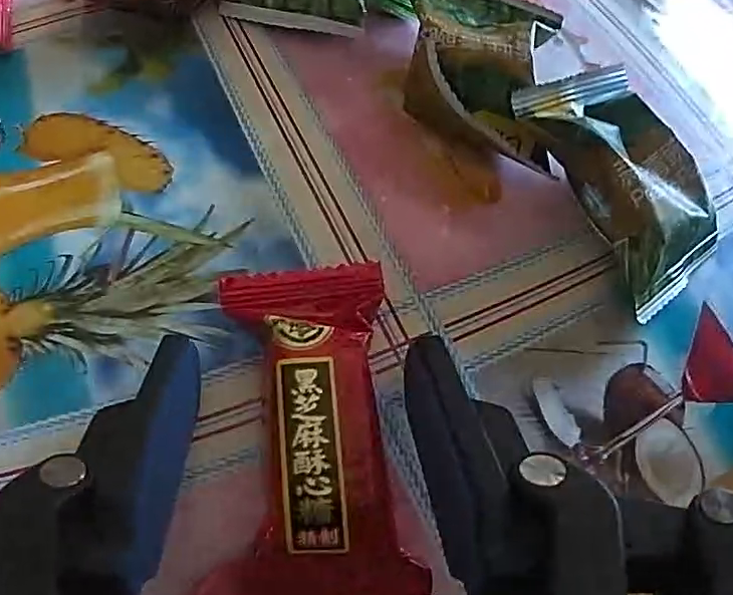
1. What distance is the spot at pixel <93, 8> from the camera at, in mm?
177 millimetres
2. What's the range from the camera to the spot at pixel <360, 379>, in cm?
12.9 centimetres
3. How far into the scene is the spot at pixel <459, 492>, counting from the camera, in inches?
3.3 inches
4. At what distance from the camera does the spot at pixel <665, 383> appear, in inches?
5.8 inches
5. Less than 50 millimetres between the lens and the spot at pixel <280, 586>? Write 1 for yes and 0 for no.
0
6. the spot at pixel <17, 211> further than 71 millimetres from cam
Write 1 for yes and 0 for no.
1
